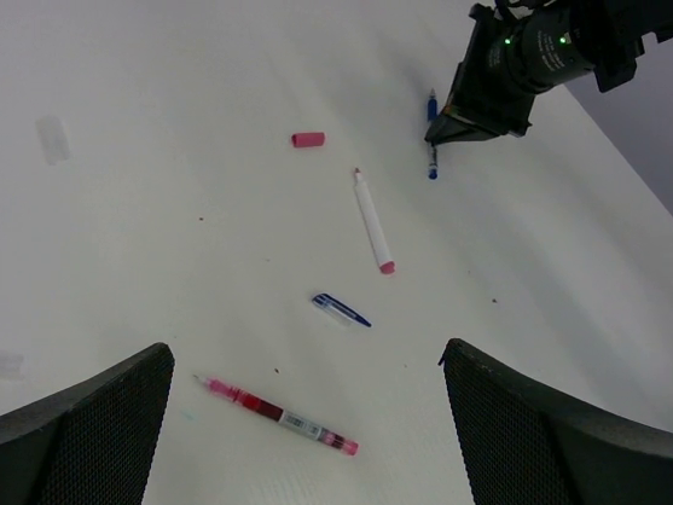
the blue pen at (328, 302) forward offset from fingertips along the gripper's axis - 0.15 metres.
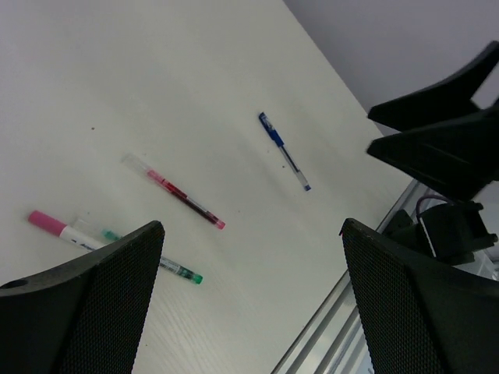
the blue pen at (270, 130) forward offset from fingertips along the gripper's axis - 0.31 metres.
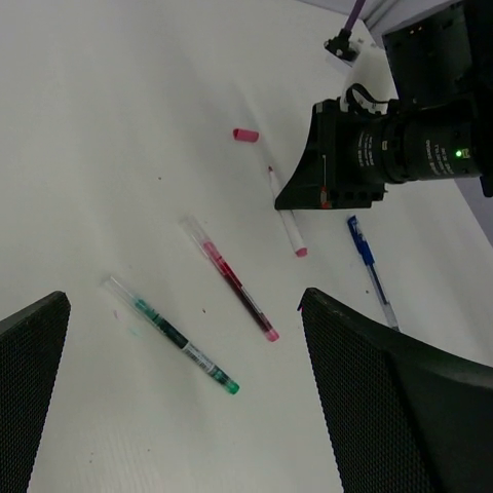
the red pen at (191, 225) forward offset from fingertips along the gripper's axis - 0.18 metres.
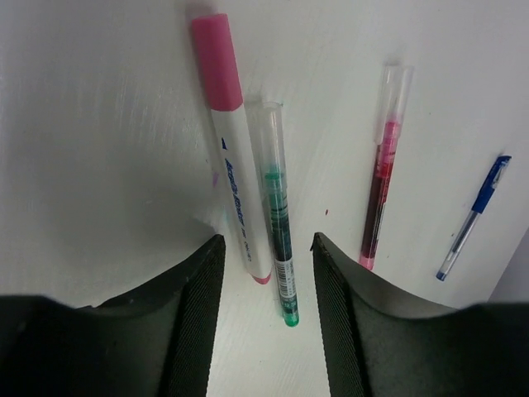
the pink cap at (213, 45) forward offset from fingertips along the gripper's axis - 0.03 metres.
